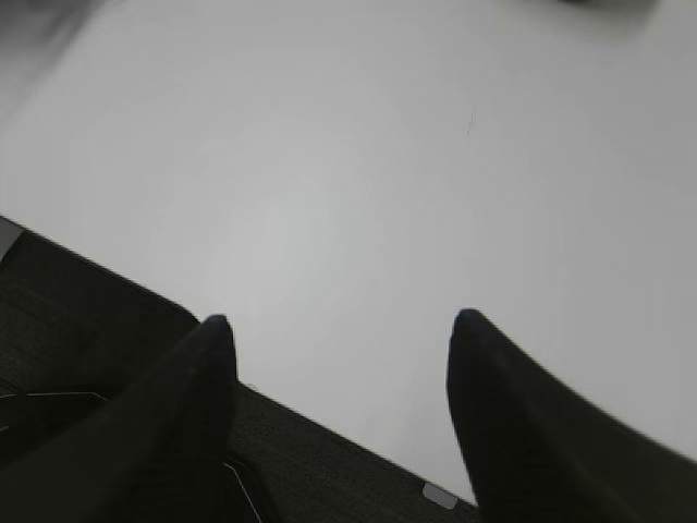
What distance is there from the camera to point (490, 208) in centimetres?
35.6

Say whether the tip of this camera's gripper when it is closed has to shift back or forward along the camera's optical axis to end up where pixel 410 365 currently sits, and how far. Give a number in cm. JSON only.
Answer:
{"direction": "forward", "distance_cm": 19.5}

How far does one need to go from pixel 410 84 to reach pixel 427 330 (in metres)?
0.18

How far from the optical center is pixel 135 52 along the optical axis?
1.297 ft

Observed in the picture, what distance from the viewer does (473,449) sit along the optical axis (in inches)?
4.18

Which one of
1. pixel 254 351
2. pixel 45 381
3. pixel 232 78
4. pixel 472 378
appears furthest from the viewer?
pixel 45 381

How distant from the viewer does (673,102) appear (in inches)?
15.52

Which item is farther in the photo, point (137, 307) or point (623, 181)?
point (137, 307)

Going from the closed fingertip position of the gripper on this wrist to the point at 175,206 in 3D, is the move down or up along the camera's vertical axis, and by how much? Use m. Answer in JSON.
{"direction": "up", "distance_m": 0.048}

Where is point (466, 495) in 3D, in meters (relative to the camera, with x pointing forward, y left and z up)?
(0.291, -0.063, -0.137)

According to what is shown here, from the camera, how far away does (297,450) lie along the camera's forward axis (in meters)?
0.91

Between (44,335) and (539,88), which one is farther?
(44,335)

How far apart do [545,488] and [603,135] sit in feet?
1.19

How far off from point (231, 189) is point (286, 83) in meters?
0.09

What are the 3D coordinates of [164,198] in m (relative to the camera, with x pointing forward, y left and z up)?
(0.352, 0.122, 0.028)

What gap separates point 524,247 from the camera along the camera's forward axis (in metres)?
0.35

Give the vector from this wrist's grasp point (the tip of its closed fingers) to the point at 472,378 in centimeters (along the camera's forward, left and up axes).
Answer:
(-1.7, -2.5, -0.1)

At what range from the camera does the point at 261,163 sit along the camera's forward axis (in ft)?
1.19

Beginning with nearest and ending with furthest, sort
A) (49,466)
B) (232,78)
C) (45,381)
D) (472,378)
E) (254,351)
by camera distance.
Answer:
(49,466) < (472,378) < (254,351) < (232,78) < (45,381)

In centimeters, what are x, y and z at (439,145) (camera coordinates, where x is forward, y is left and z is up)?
(37.4, -6.2, 6.7)

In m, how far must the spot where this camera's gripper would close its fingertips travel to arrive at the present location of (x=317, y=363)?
0.20

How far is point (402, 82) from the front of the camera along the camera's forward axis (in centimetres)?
39.4

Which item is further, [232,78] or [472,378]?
[232,78]

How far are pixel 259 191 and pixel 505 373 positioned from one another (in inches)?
11.22

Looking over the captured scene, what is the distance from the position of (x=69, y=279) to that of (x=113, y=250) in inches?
30.15

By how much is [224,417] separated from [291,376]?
207mm

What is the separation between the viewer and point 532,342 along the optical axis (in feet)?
1.06
